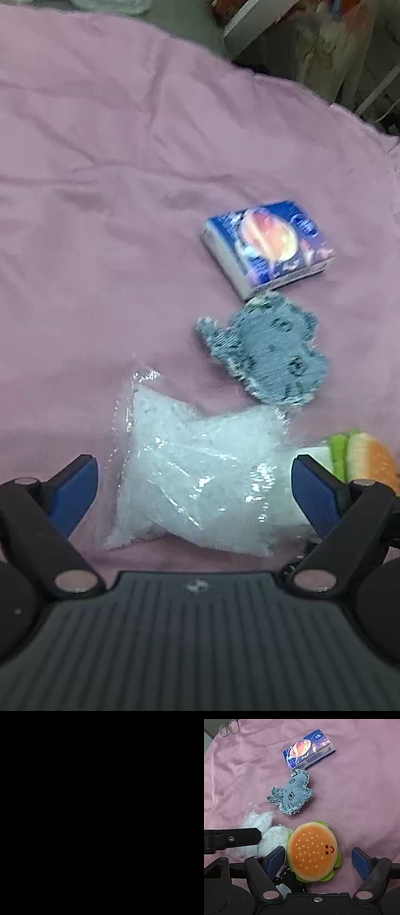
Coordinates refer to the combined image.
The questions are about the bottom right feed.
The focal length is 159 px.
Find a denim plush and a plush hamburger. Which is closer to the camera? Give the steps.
Denim plush: at (292, 795), depth: about 19.7 cm
Plush hamburger: at (313, 851), depth: about 14.2 cm
Comparison: 14.2 < 19.7
Closer: plush hamburger
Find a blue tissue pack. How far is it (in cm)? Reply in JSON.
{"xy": [308, 751], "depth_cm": 21.9}
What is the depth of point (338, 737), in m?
0.23
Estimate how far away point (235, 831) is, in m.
0.14
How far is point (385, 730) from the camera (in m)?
0.20
